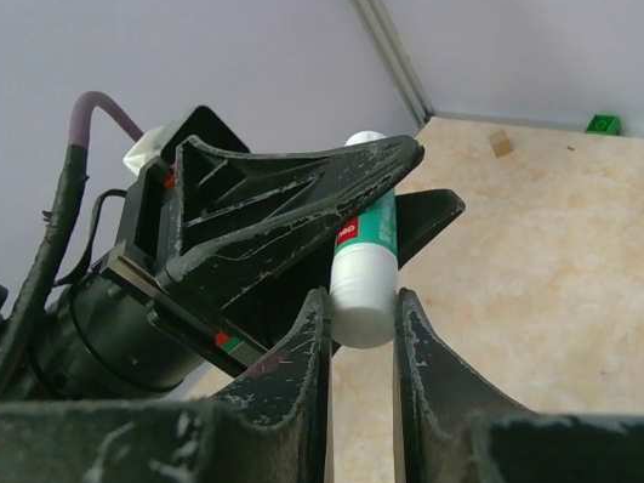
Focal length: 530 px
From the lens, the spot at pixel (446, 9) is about seven hundred twenty millimetres away.
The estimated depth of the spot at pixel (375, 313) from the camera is one hundred thirty-five millimetres.
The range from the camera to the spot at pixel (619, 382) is four hundred thirty-four millimetres.
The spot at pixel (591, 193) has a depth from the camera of five hundred eighty-eight millimetres.
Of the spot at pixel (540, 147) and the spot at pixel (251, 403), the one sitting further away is the spot at pixel (540, 147).
